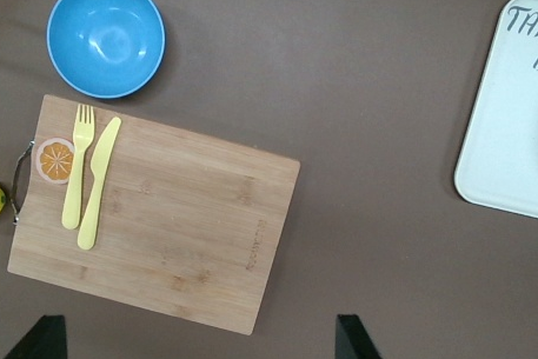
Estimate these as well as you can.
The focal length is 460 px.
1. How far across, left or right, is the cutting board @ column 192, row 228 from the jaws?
left 1.6 inches
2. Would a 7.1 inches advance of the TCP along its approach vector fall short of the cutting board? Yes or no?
yes
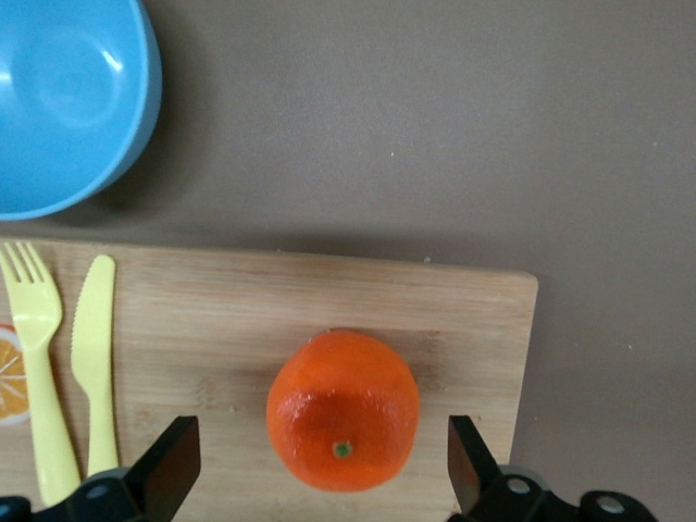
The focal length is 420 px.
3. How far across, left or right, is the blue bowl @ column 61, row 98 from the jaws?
left 5.4 inches
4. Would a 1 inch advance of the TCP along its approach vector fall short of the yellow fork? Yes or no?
yes
